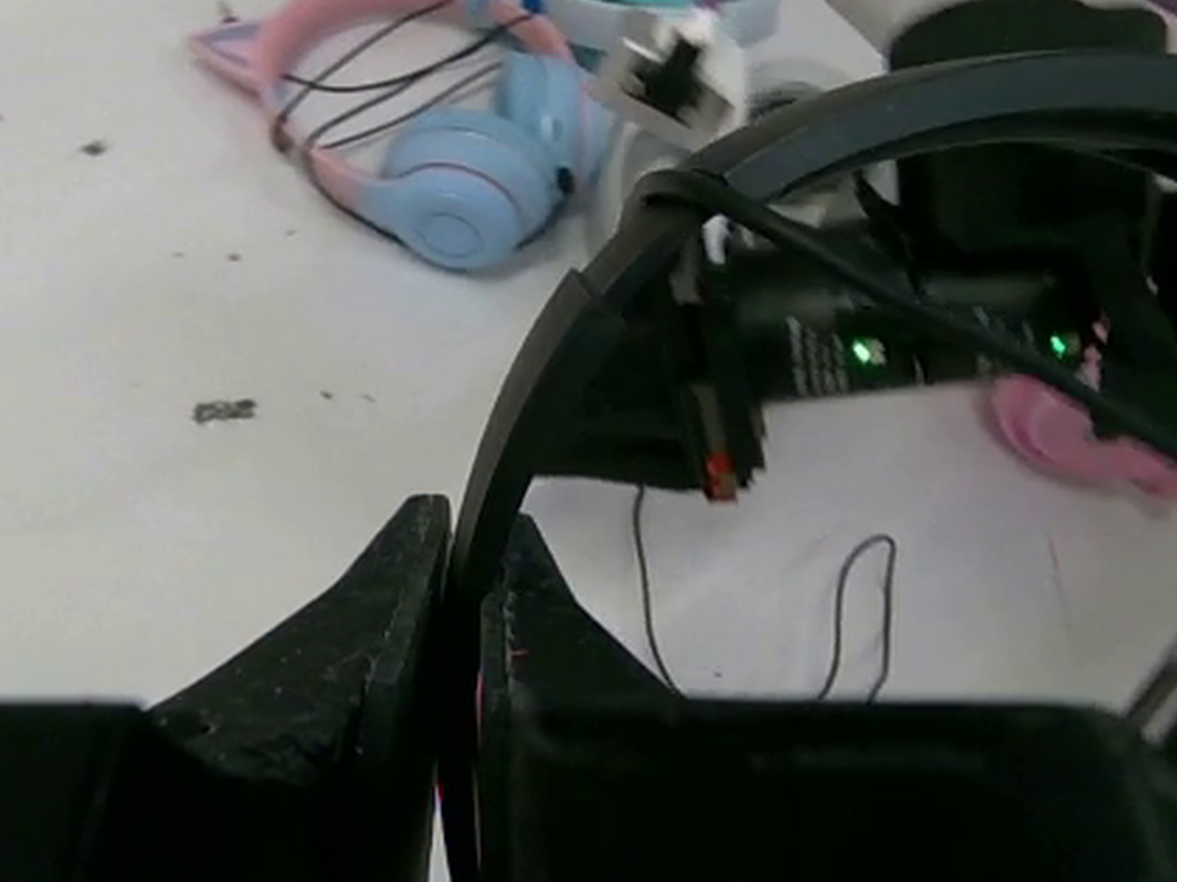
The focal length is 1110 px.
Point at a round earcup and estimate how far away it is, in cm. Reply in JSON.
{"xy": [464, 192], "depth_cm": 53.6}
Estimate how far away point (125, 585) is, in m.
0.466
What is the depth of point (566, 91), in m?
0.574
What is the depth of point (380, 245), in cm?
58.9
